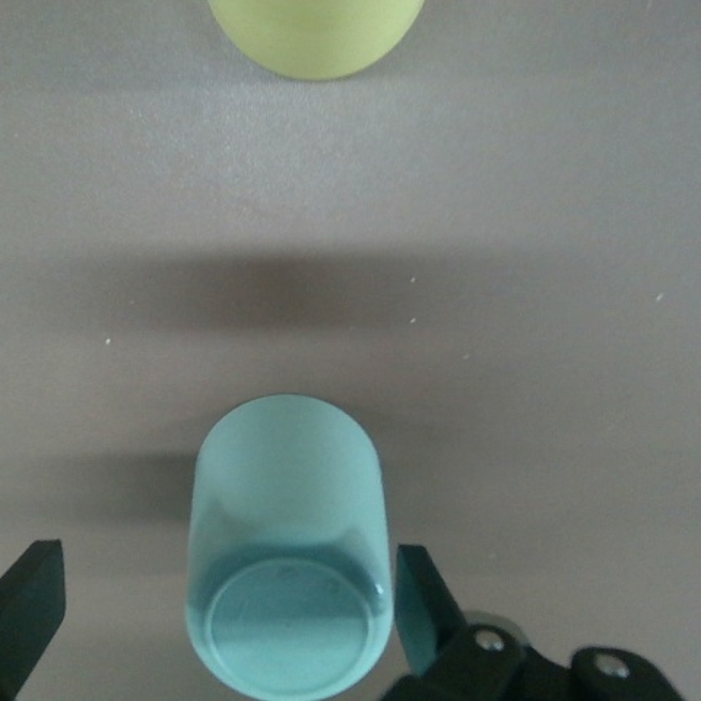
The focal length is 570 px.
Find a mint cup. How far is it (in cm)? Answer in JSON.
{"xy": [289, 583], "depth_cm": 14.4}
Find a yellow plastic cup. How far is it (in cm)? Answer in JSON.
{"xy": [308, 40], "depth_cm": 16.0}
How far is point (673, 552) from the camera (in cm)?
23.0
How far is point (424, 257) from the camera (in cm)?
20.4
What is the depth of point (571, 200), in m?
0.197
